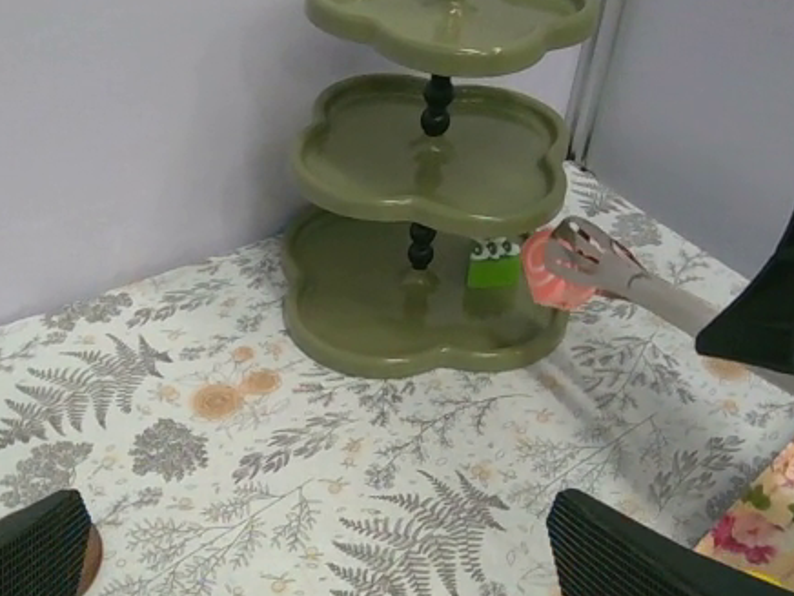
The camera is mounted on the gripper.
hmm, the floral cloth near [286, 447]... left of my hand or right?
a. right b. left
b
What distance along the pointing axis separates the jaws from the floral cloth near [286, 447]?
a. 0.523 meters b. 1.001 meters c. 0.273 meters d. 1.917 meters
c
